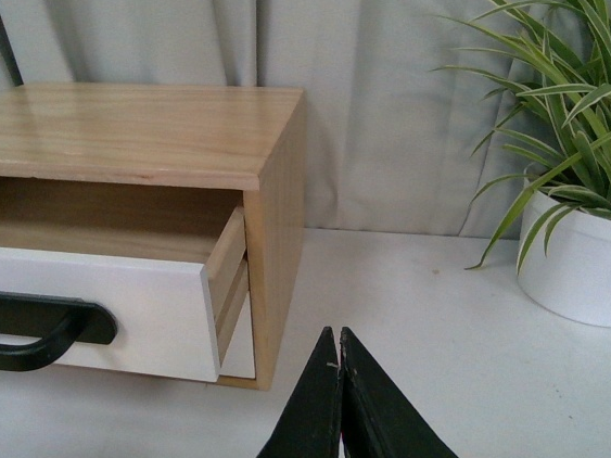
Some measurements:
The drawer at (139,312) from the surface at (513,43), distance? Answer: Just about 15.0 inches.
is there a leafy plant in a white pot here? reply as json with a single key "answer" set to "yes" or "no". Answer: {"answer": "yes"}
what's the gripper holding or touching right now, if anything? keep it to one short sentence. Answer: the gripper isn't holding or touching anything.
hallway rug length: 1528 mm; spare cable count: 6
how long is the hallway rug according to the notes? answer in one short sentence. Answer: the hallway rug is 1528 mm long.
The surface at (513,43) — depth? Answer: Depth: 15.4 inches.
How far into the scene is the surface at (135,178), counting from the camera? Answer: Roughly 11.5 inches from the viewpoint.
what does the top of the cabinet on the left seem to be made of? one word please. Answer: wood
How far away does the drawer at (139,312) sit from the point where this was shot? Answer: I'd say 8.8 inches.
